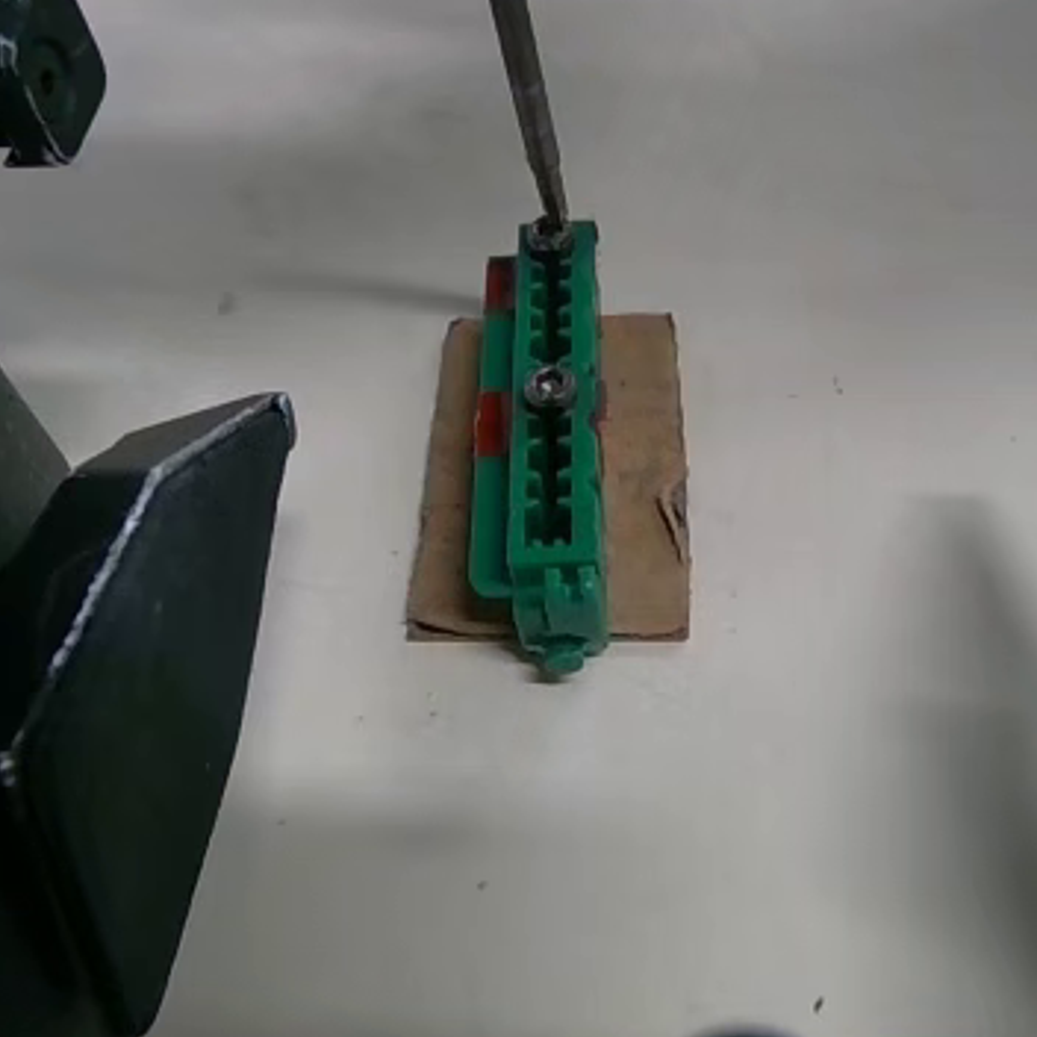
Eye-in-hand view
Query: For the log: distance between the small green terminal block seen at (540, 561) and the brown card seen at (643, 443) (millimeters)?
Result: Roughly 25 millimetres
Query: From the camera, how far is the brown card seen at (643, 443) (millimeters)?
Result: Roughly 120 millimetres
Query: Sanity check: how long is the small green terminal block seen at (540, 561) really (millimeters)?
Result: Roughly 46 millimetres
